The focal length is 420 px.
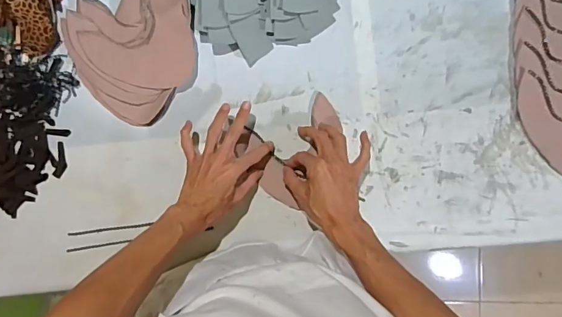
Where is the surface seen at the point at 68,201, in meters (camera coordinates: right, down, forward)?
(-0.342, 0.067, 0.643)

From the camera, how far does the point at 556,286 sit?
1490 millimetres

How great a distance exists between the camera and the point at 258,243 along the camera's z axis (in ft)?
2.04

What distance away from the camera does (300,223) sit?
0.66 meters

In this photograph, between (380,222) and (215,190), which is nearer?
(215,190)

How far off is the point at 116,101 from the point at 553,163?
674mm

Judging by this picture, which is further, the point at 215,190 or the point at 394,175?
the point at 394,175

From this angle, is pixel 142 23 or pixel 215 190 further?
pixel 142 23

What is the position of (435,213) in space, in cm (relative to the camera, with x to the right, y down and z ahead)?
(23.2, 8.3, 66.7)

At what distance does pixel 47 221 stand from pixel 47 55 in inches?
10.46

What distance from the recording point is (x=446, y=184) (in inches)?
26.41

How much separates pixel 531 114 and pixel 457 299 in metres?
1.05

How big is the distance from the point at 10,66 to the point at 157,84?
241mm

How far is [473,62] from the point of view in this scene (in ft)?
2.21

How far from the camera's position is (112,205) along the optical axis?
0.64 metres

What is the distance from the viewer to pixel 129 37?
0.63m

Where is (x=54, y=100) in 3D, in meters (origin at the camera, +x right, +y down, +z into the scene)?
(-0.367, -0.094, 0.644)

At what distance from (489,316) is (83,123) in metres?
1.43

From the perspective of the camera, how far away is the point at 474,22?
0.67 m

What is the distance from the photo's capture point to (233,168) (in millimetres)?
578

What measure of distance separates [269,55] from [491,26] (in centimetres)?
34.3
